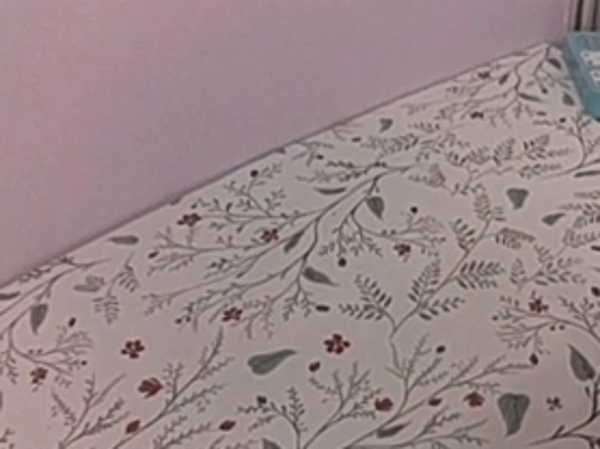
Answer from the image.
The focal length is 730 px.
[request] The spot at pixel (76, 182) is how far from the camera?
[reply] About 579 millimetres from the camera.
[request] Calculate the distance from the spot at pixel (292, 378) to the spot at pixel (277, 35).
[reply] My estimate is 310 millimetres.
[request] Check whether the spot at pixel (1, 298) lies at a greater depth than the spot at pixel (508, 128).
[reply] No.
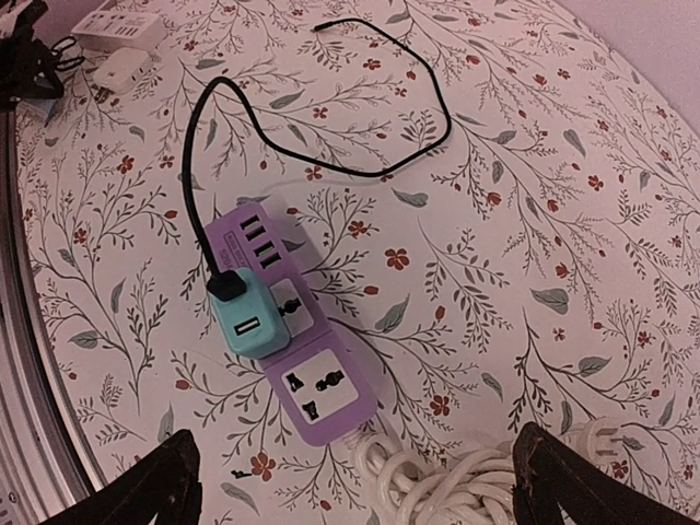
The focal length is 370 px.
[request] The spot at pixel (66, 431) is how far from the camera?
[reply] About 217 millimetres from the camera.
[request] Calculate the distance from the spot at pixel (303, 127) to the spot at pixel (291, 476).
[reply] My estimate is 265 millimetres.
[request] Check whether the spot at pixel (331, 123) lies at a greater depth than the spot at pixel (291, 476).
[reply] Yes.
